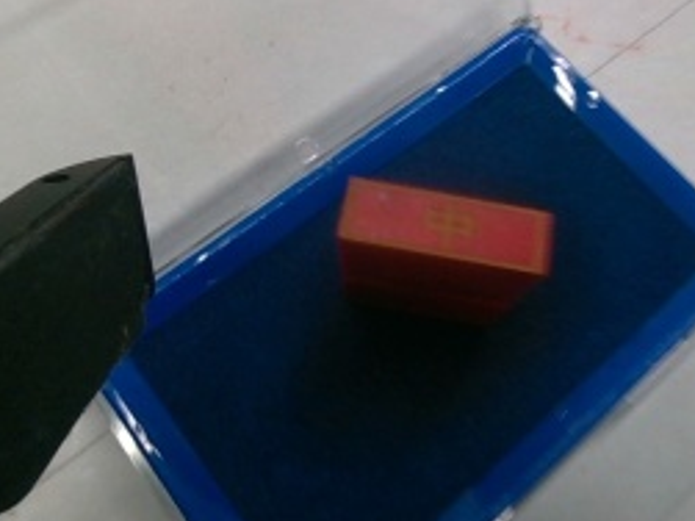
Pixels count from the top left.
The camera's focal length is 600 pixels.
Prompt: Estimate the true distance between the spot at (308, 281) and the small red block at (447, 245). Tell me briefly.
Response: Straight line: 42 mm.

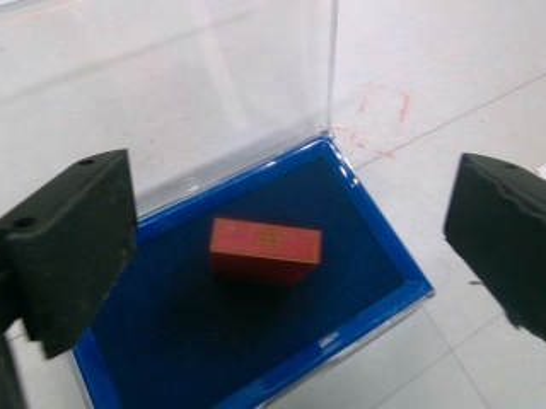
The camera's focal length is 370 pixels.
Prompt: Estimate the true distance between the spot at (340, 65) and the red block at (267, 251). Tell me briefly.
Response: Straight line: 139 mm.

